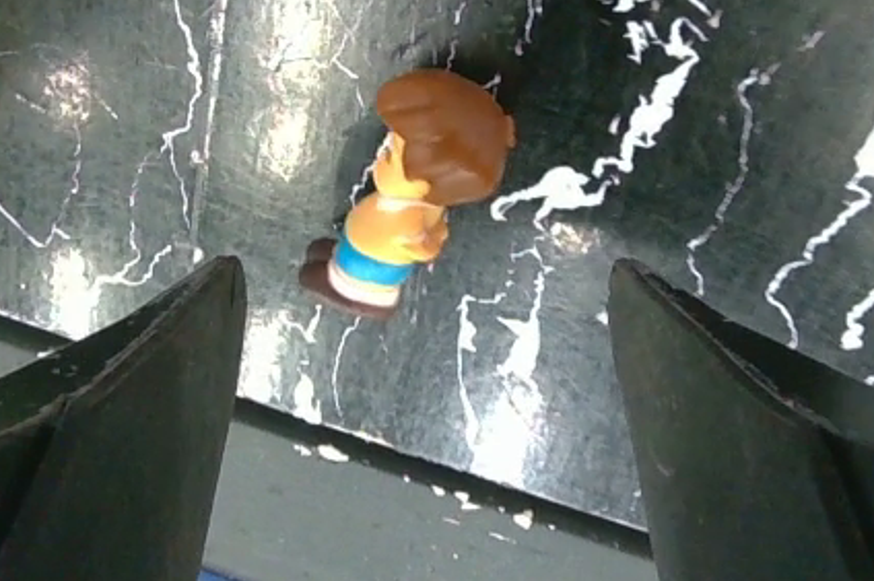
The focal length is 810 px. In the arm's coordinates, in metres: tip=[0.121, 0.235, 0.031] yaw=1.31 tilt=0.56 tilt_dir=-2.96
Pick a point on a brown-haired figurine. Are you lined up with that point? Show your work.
Brown-haired figurine: at (448, 145)
Spot straight below the gripper: (437, 258)
Error right in the image ≈ 0.003 m
Error up in the image ≈ 0.026 m
Image right, in the arm's axes = (cos(yaw), sin(yaw)) = (cos(1.31), sin(1.31)) = (0.258, 0.966)
Image up, in the arm's axes = (-sin(yaw), cos(yaw)) = (-0.966, 0.258)
Move = error right * image right + error up * image up = 0.003 * (0.258, 0.966) + 0.026 * (-0.966, 0.258) = (-0.024, 0.010) m
New position = tip + move = (0.121, 0.235) + (-0.024, 0.010) = (0.097, 0.245) m
Length of the move = sqrt((-0.024)^2 + 0.010^2) = 0.026 m
Lined up (within 0.02 m)? 0.026 >= 0.02, so no
